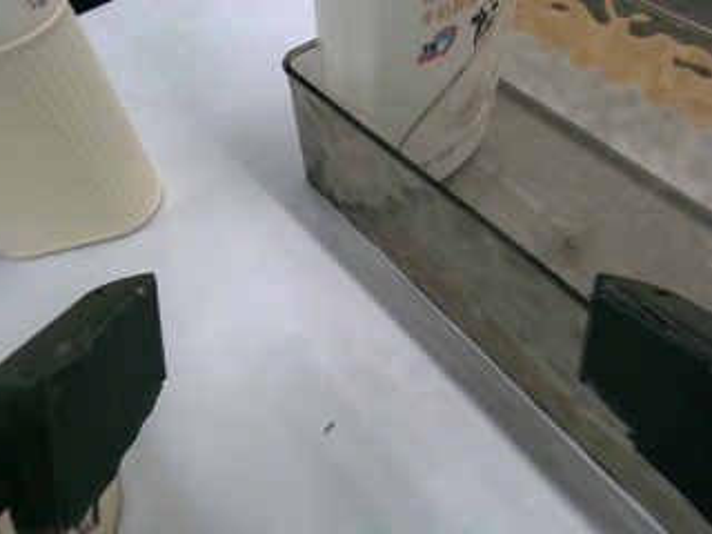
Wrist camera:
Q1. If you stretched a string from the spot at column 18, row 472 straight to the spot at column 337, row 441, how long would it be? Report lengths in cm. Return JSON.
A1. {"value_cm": 15.3}

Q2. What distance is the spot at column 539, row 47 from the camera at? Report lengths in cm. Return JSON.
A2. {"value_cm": 28.7}

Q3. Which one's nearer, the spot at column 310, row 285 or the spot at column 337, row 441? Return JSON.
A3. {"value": "spot at column 337, row 441"}

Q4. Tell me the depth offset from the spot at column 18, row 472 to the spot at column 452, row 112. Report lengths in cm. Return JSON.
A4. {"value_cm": 16.7}

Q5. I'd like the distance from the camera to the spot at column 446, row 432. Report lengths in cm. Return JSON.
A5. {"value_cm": 20.2}

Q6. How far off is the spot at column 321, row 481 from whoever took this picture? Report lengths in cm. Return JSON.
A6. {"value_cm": 19.2}

